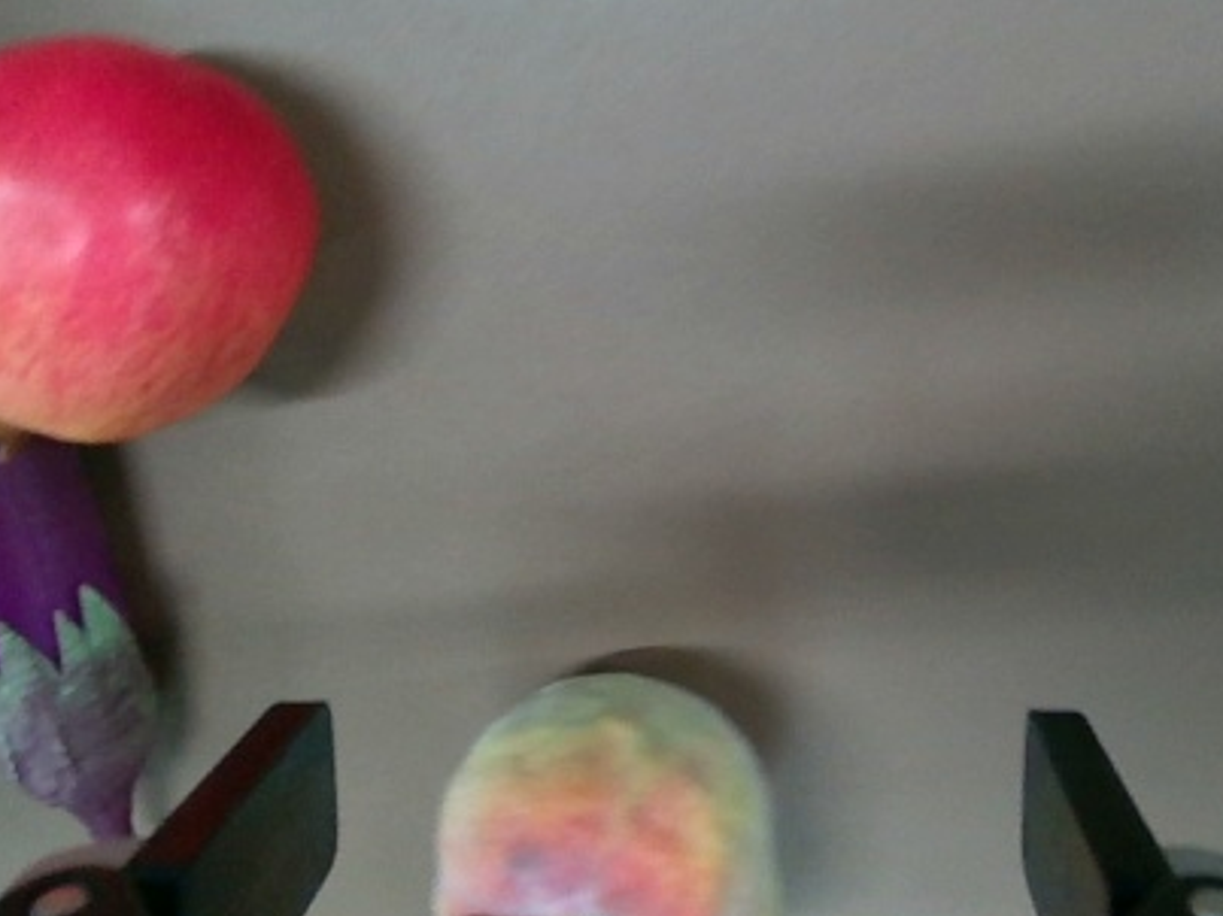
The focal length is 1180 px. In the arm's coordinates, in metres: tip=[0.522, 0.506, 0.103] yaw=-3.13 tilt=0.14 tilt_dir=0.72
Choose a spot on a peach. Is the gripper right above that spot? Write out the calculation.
Peach: pixel (608, 881)
Going straight down, the gripper lands at: (768, 468)
Offset right in the image ≈ -0.027 m
Offset up in the image ≈ -0.066 m
Image right, in the arm's axes = (cos(yaw), sin(yaw)) = (cos(-3.13), sin(-3.13)) = (-1.000, -0.012)
Image up, in the arm's axes = (-sin(yaw), cos(yaw)) = (0.012, -1.000)
Move = offset right × image right + offset up × image up = -0.027 × (-1.000, -0.012) + (-0.066) × (0.012, -1.000) = (0.026, 0.066) m
Target = tip + move = (0.522, 0.506) + (0.026, 0.066) = (0.548, 0.572) m
Distance to move = √(0.026² + 0.066²) = 0.071 m
Lined up (within 0.02 m)? 0.071 ≥ 0.02, so no
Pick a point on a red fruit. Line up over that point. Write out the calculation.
Red fruit: pixel (86, 213)
Going straight down, the gripper lands at: (768, 468)
Offset right in the image ≈ -0.109 m
Offset up in the image ≈ 0.068 m
Image right, in the arm's axes = (cos(yaw), sin(yaw)) = (cos(-3.13), sin(-3.13)) = (-1.000, -0.012)
Image up, in the arm's axes = (-sin(yaw), cos(yaw)) = (0.012, -1.000)
Move = offset right × image right + offset up × image up = -0.109 × (-1.000, -0.012) + 0.068 × (0.012, -1.000) = (0.110, -0.067) m
Target = tip + move = (0.522, 0.506) + (0.110, -0.067) = (0.632, 0.439) m
Distance to move = √(0.110² + (-0.067)²) = 0.129 m
Lined up before moving (within 0.02 m)? 0.129 ≥ 0.02, so no
